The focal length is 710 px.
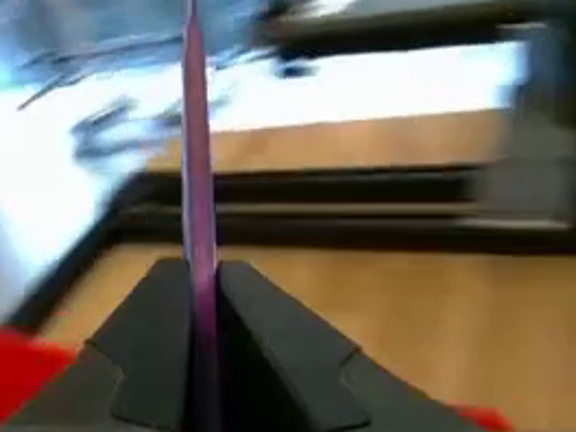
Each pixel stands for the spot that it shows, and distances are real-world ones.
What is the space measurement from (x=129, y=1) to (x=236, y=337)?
3.474 m

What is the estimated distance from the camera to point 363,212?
501 mm

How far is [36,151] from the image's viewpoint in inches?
138.06

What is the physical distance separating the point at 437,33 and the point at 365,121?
0.912 feet

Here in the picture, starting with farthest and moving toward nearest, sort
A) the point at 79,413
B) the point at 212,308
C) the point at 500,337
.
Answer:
the point at 500,337
the point at 212,308
the point at 79,413

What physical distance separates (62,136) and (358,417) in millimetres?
3675

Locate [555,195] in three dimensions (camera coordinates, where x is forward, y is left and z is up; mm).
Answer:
(454, -152, 13)

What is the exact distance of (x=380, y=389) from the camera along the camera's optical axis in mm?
70

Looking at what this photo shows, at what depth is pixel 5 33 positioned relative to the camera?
342.1 centimetres

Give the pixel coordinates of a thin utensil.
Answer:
(193, 99)

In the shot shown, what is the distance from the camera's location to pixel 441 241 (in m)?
0.467

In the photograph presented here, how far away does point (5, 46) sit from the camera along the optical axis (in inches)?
136.04

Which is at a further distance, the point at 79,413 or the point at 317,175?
the point at 317,175

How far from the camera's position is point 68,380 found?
66 mm

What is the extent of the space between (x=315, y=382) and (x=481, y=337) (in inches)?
13.87

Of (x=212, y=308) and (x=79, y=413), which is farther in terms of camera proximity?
(x=212, y=308)

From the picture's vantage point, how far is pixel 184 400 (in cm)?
6.8

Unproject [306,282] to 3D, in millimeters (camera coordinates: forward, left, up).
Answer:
(479, -9, -43)
